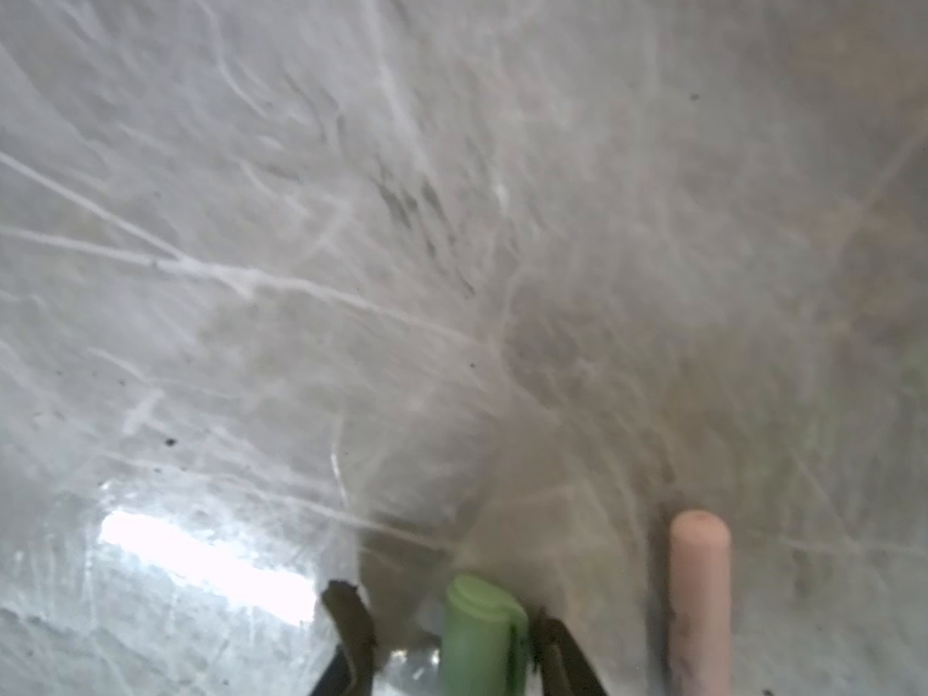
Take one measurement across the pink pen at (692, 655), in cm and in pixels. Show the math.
Actual size ≈ 1.3 cm
Edges: (669, 655), (730, 655)
Size in pixels = 730 - 669 = 61 px
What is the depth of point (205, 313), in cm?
8.5
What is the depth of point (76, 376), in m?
0.087
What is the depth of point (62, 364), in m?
0.086
